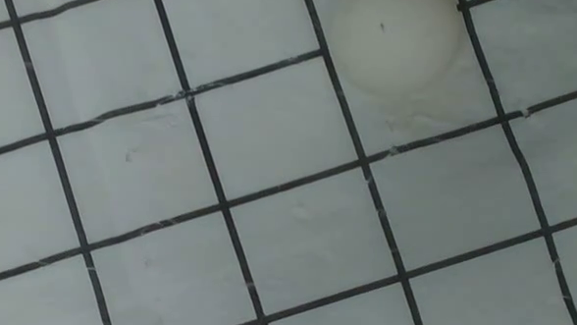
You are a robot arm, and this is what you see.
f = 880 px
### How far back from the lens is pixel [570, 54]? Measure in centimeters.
That's 29.9 cm.

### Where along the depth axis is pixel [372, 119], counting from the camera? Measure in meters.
Pixel [372, 119] sits about 0.292 m away.

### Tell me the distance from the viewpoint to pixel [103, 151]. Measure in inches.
The camera is 11.3 in from pixel [103, 151].

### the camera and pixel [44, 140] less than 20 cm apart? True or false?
false

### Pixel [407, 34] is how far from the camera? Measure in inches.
10.2 in.

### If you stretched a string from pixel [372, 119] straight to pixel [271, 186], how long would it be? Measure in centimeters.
Roughly 4.0 cm.

